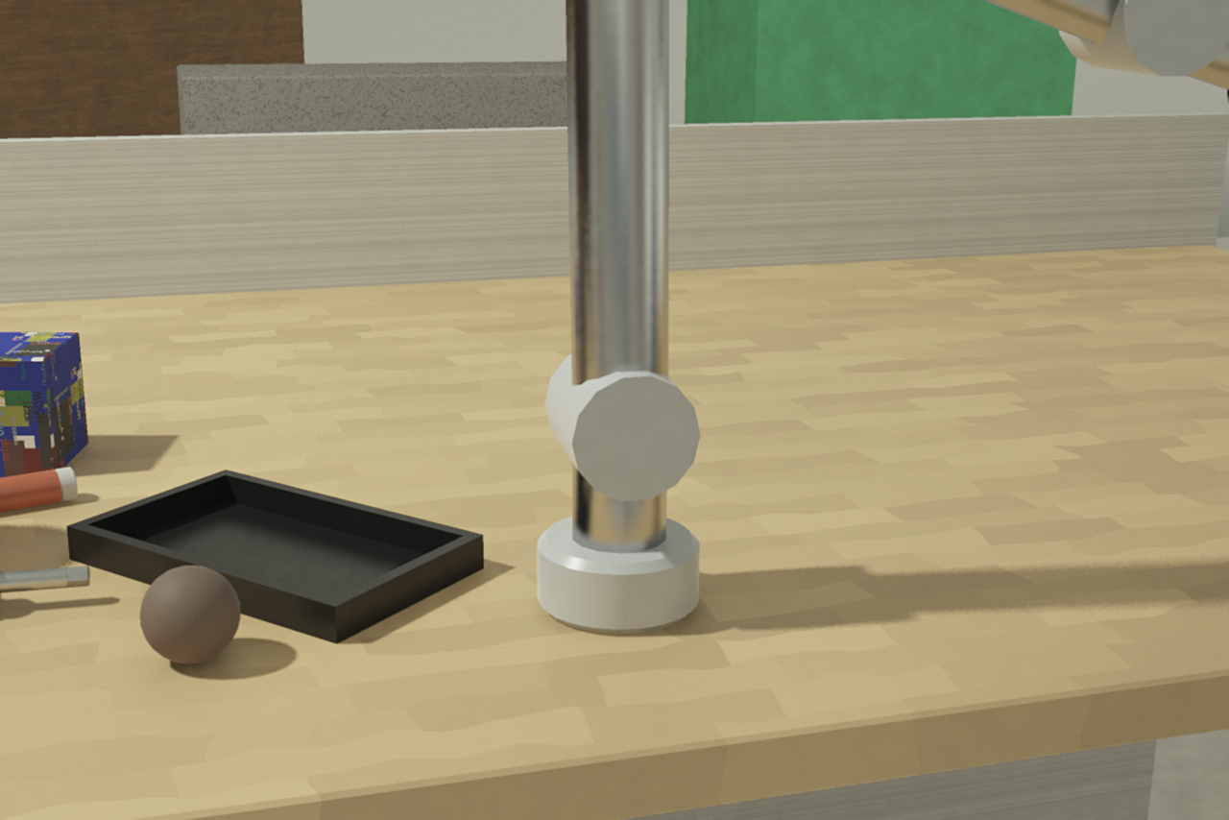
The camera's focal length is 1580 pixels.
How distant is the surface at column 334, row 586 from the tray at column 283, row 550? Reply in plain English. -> Roughly 5.8 centimeters.
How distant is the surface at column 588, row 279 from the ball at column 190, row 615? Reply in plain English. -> Roughly 22.4 centimeters.
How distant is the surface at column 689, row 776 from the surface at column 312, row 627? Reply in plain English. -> Roughly 19.6 centimeters.
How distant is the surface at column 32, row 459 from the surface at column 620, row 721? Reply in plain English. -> Roughly 45.4 centimeters.
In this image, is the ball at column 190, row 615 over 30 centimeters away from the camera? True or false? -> true
